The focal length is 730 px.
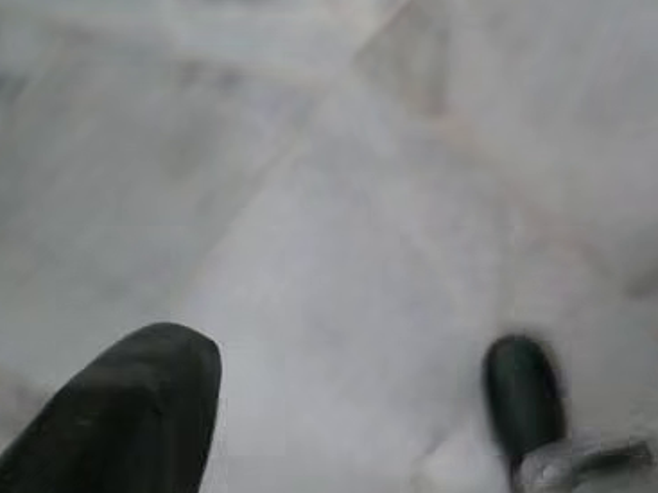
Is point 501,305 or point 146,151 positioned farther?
point 146,151

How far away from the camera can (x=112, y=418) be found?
7.3 cm

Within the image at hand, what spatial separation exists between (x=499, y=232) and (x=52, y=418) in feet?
1.952

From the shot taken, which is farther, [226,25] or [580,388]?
[226,25]

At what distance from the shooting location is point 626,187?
0.624 metres

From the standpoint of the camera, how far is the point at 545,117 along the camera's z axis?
643 mm

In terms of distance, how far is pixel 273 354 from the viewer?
0.670 m

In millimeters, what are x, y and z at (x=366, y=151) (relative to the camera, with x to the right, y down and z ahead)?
(35, -85, 669)

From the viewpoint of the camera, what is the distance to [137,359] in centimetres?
8.6

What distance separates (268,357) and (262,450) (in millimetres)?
86

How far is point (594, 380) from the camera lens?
618 millimetres

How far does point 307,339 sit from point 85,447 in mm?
600

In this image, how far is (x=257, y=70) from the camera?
69.4 centimetres

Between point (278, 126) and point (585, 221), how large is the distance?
0.948 ft

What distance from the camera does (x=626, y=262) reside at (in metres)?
0.619

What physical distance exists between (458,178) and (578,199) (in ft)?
0.353

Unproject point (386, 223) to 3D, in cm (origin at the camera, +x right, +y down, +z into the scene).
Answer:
(5.2, -2.0, 66.0)

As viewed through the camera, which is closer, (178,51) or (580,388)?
(580,388)

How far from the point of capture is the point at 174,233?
2.291ft

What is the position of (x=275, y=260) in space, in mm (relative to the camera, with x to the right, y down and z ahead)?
(-48, 14, 676)

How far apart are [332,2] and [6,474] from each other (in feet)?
2.190
